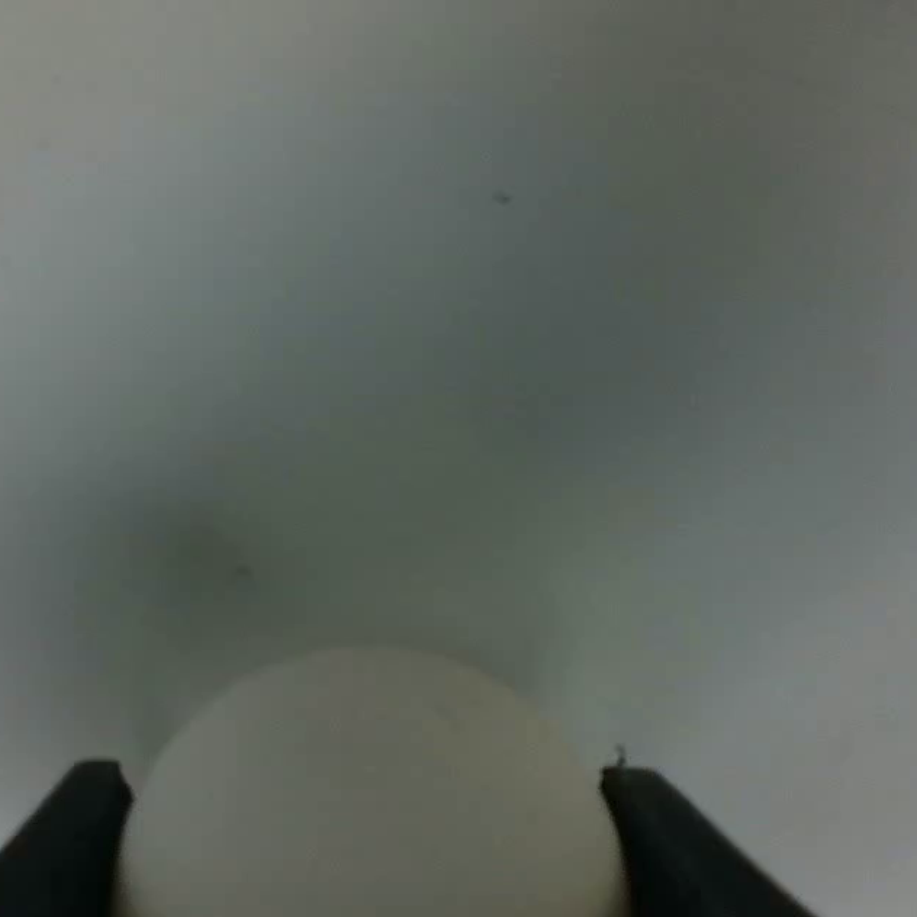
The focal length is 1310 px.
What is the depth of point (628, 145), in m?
0.131
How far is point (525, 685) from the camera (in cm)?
13.5
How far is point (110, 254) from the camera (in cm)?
12.9
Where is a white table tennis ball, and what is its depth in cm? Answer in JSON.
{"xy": [370, 875], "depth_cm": 9.9}
